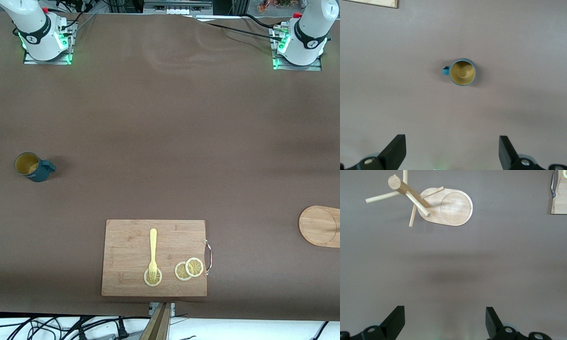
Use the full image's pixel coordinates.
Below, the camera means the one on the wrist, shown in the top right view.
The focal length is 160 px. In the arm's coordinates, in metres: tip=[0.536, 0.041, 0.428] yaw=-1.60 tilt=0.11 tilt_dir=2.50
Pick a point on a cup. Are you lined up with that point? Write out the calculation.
Cup: pixel (462, 72)
Where the gripper would land: (467, 73)
Gap right in the image ≈ -0.020 m
Gap up in the image ≈ 0.002 m
Image right, in the arm's axes = (cos(yaw), sin(yaw)) = (cos(-1.60), sin(-1.60)) = (-0.029, -1.000)
Image up, in the arm's axes = (-sin(yaw), cos(yaw)) = (1.000, -0.029)
Move = gap right × image right + gap up × image up = -0.020 × (-0.029, -1.000) + 0.002 × (1.000, -0.029) = (0.003, 0.020) m
New position = tip + move = (0.536, 0.041) + (0.003, 0.020) = (0.539, 0.061) m
Distance to move = √(0.003² + 0.020²) = 0.02022 m
Lined up (within 0.02 m)? 0.02022 ≥ 0.02, so no
